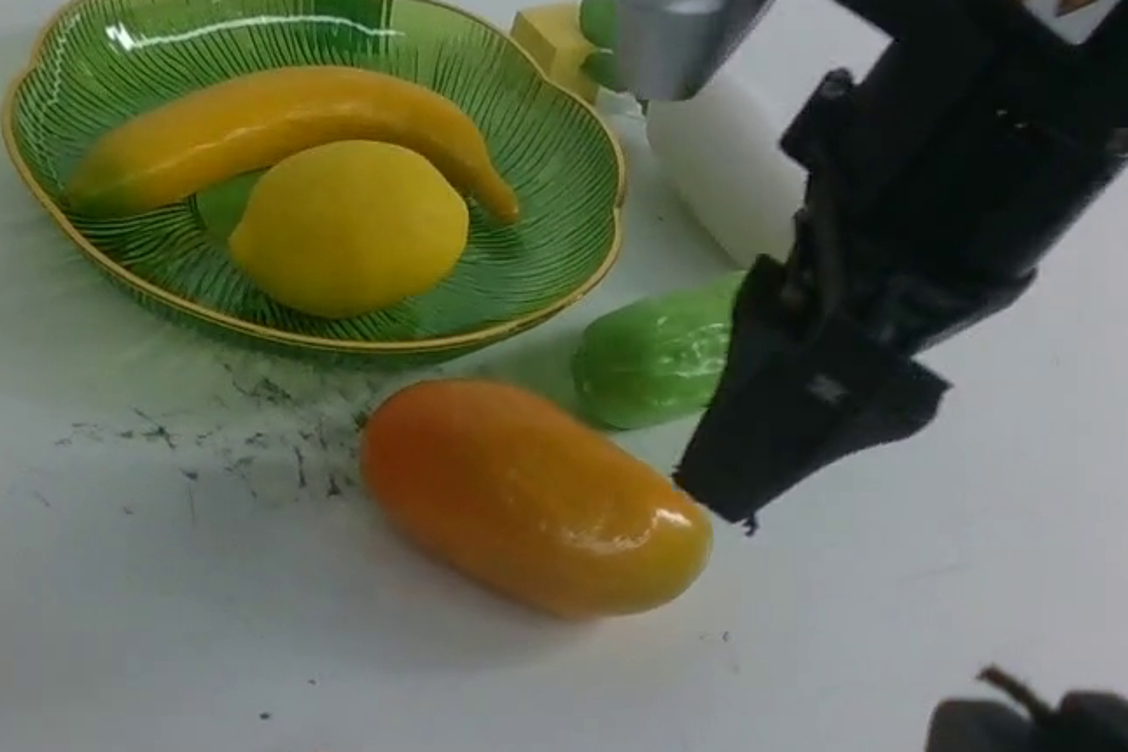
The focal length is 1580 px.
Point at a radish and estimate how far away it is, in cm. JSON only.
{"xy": [730, 158], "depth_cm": 67.0}
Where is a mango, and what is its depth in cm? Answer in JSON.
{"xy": [534, 499], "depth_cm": 49.7}
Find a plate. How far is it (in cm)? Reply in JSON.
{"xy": [109, 62], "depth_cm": 66.2}
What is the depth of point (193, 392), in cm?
57.2
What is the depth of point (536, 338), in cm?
63.4
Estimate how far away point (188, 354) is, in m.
0.584
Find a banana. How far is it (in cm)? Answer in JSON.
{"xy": [266, 121], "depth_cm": 62.8}
